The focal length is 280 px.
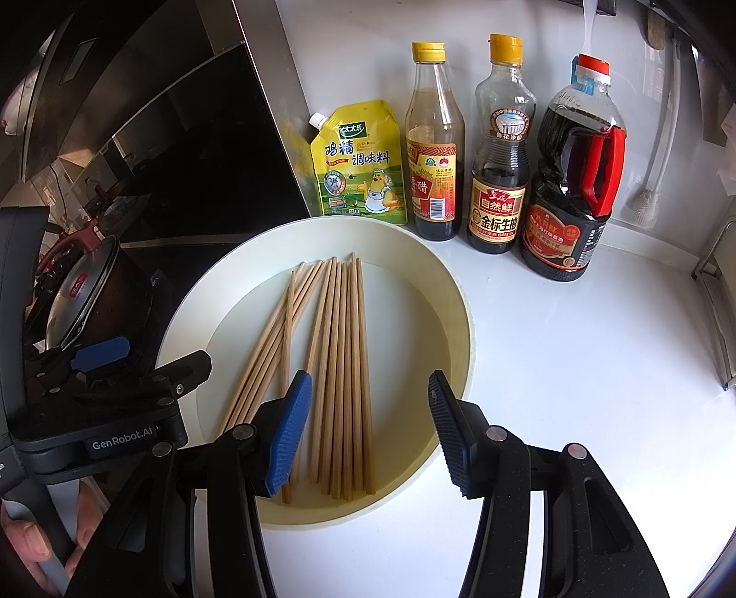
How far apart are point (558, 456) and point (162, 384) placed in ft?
0.506

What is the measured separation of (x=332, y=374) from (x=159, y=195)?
0.489m

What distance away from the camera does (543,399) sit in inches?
8.62

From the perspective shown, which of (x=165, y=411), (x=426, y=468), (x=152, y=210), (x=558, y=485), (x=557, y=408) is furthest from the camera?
(x=152, y=210)

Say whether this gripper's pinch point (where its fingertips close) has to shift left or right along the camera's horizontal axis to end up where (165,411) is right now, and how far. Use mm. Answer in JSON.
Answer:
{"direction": "left", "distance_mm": 82}

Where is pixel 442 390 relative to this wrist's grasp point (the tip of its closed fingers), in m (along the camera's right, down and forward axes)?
(0.026, -0.008, -0.029)

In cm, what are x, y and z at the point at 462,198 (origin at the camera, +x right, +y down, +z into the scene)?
(11.3, -13.8, 31.1)

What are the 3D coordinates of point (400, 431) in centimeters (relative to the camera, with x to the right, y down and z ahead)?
(2.4, 9.4, 21.0)

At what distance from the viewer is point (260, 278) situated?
1.069ft

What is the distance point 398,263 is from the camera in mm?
286

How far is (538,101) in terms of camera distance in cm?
19.4

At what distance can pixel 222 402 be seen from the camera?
0.246 m

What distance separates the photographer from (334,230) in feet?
0.969

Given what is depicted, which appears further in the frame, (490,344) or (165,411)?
(490,344)

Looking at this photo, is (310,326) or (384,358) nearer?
(384,358)

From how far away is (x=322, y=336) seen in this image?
26.9cm

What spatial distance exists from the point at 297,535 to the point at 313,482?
6.1 cm

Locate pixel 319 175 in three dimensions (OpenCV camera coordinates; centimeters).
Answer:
(-7.1, -19.5, 36.2)

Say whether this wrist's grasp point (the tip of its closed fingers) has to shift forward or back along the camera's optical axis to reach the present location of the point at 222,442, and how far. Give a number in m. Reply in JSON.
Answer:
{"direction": "back", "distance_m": 0.061}

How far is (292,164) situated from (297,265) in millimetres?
129

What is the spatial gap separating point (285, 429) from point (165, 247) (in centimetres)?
63.4

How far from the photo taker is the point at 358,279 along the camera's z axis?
297mm

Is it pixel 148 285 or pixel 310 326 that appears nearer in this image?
pixel 310 326

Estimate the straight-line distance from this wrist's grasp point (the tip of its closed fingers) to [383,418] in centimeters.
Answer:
10.2

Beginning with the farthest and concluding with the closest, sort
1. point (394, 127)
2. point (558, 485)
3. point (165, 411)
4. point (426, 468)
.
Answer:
point (394, 127) → point (426, 468) → point (165, 411) → point (558, 485)

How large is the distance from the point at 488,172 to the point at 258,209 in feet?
1.031

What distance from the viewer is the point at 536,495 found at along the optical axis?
6.75 inches
